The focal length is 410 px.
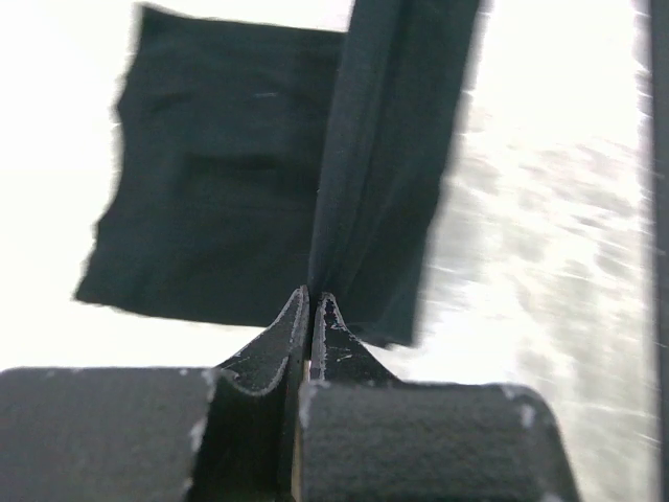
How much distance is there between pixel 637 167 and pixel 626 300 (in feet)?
0.365

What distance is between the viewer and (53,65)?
386mm

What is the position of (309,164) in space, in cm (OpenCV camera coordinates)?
(-1.9, -7.5, 34.6)

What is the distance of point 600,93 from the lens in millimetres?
347

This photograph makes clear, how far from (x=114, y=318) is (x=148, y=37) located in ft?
0.860

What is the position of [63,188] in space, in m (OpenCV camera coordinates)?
(-0.246, -0.059, 0.369)

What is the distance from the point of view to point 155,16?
1.263 feet

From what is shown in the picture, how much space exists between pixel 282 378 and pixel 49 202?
391 mm

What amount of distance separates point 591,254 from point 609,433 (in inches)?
5.49

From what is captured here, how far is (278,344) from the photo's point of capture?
9.4 centimetres

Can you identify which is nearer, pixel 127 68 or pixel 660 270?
pixel 660 270

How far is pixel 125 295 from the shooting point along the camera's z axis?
0.349 meters

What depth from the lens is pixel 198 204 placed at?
1.150ft

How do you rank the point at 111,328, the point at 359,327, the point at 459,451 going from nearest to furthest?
the point at 459,451
the point at 359,327
the point at 111,328

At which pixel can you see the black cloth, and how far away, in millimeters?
[220, 199], 350 millimeters

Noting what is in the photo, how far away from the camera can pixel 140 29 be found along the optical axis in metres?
0.384

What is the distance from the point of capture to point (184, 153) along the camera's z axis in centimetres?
35.8

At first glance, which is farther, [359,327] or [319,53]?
[319,53]
